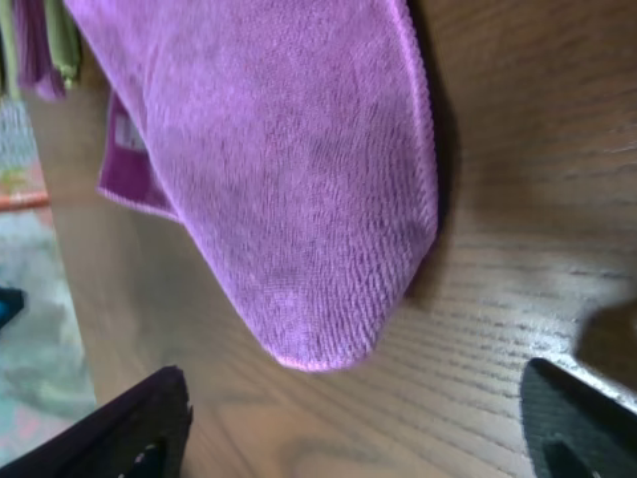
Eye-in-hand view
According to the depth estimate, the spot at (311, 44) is 5.3 in from the camera.
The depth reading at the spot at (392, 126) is 4.6 in.
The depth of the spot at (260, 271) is 6.0 in.
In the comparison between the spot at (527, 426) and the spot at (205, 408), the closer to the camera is the spot at (527, 426).
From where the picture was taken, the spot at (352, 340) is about 4.8 in away.
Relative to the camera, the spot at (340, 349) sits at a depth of 4.9 in.
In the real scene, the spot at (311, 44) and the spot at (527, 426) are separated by 4.7 in, point to point.
